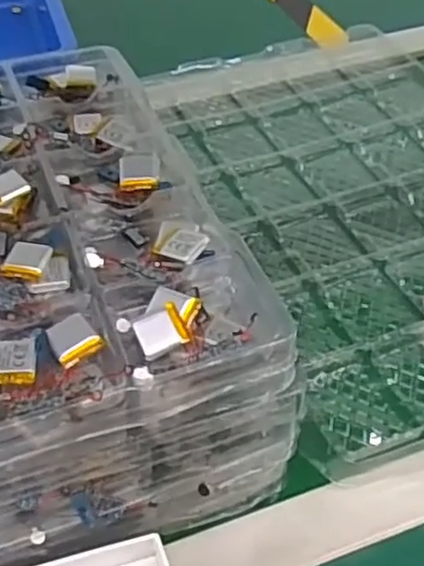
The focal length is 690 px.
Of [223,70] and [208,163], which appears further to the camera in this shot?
[223,70]

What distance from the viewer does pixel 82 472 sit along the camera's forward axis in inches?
12.43

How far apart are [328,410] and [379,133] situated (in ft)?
1.01

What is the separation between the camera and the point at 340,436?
0.42m

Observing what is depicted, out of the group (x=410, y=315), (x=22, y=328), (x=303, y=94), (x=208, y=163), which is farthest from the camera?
(x=303, y=94)

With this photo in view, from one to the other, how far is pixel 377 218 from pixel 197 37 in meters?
0.34

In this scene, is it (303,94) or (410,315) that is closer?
(410,315)

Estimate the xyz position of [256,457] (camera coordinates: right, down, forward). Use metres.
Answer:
(0.024, 0.096, 0.374)

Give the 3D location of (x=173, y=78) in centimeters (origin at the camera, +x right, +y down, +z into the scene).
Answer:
(-3.9, -19.8, 68.1)

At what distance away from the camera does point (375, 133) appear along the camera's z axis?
64.0 cm

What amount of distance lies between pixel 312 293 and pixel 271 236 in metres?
0.07

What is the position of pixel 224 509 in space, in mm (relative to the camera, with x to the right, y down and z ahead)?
(7, 131, 393)

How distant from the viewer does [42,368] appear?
304 millimetres

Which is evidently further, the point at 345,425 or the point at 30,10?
the point at 30,10

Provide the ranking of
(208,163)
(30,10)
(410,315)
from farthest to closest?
1. (30,10)
2. (208,163)
3. (410,315)

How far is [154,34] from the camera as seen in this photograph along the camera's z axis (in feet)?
2.55

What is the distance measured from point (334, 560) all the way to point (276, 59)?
1.628 ft

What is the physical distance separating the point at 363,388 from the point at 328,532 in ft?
0.33

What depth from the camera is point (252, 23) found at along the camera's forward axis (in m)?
0.80

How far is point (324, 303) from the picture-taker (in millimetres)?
497

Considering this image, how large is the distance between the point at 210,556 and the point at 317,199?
311 mm

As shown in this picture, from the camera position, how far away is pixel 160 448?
0.33 metres

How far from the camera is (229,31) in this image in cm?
78.4
